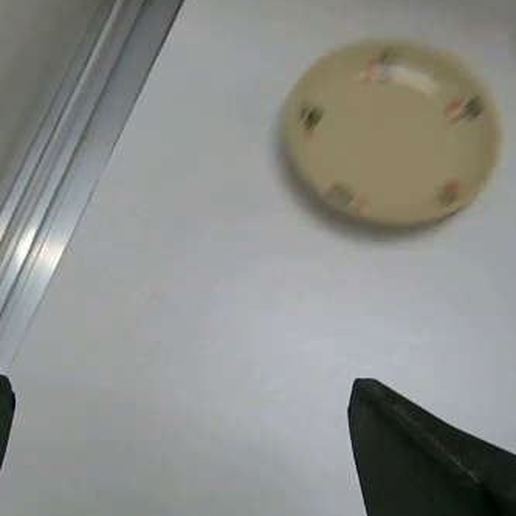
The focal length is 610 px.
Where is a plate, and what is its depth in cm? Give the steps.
Pixel: (391, 126)
Opposite edges: (282, 132), (499, 132)
Span in the image = 499 − 282 = 217 px
Actual span ≈ 15.6 cm
Depth = focal length × actual span / span in the image = 610 × 15.6 / 217 = 43.9 cm
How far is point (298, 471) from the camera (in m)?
0.39
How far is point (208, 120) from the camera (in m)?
0.46
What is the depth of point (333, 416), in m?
0.40
